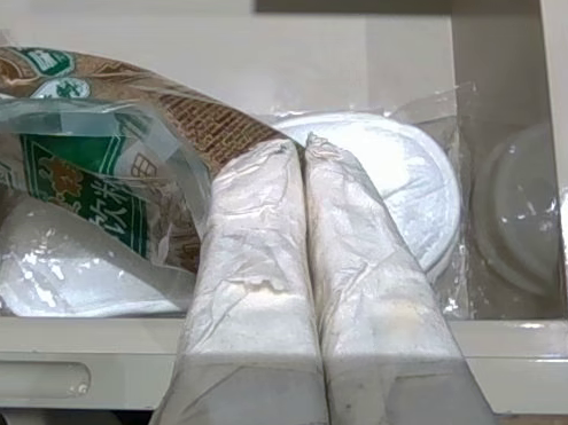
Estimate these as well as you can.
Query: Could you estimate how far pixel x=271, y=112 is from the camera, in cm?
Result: 46.6 centimetres
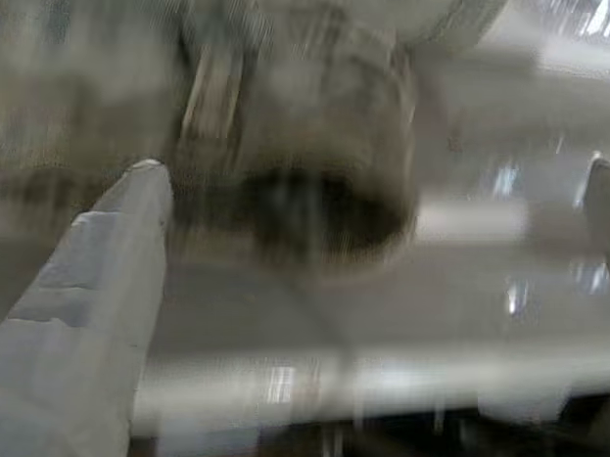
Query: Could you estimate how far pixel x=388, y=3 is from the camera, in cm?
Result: 27.5 centimetres
